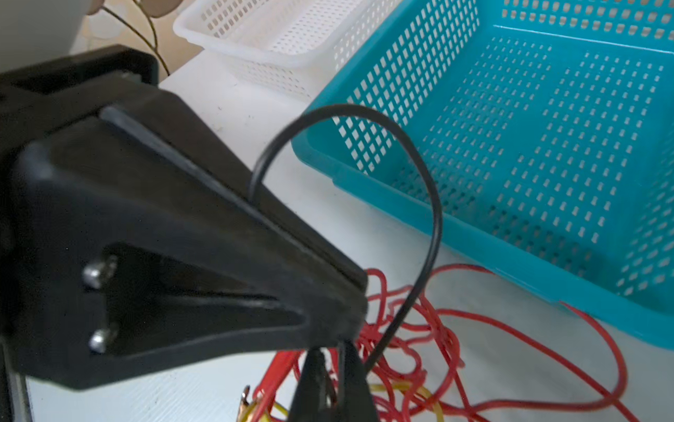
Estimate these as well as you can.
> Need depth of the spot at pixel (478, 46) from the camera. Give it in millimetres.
That's 409 mm.
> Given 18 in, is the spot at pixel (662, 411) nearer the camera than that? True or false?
true
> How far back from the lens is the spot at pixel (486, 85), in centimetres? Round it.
Roughly 38 cm.
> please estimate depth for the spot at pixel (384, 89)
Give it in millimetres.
About 325 mm from the camera.
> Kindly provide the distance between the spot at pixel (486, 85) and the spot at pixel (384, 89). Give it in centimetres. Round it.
Estimated: 13 cm.
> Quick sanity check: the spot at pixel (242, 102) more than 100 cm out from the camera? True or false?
false
